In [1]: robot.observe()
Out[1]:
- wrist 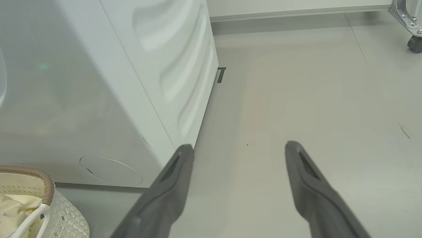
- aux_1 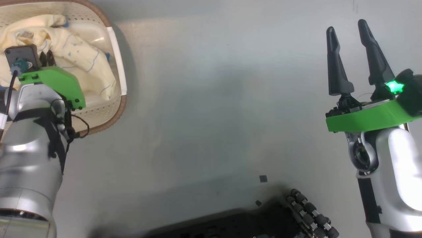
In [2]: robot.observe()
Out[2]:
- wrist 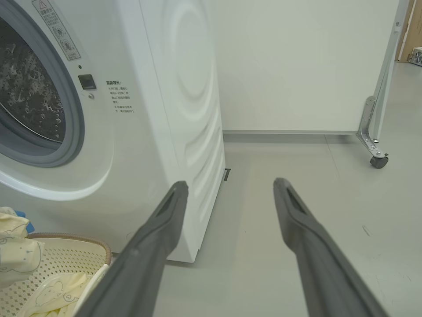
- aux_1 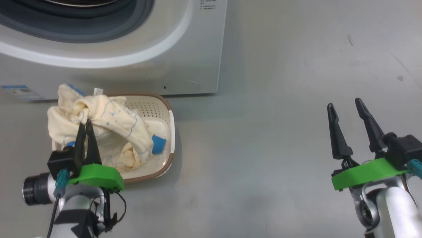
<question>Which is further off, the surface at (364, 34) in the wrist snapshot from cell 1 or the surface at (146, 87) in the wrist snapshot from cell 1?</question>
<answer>I'd go with the surface at (364, 34) in the wrist snapshot from cell 1.</answer>
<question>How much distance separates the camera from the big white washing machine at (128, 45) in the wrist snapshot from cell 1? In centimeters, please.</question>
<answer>The big white washing machine at (128, 45) in the wrist snapshot from cell 1 sits about 30.5cm away.</answer>
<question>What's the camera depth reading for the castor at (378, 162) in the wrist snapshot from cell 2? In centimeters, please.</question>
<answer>About 78.5cm.</answer>
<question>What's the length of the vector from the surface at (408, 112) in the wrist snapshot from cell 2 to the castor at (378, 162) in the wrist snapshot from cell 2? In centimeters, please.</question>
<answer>70.8cm</answer>
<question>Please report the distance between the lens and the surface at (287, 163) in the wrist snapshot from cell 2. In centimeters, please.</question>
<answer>90.0cm, roughly.</answer>
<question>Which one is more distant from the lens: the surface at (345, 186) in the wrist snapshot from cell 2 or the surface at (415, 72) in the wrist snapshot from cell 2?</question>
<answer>It would be the surface at (415, 72) in the wrist snapshot from cell 2.</answer>
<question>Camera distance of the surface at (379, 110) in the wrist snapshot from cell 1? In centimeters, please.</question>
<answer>Roughly 50.9cm.</answer>
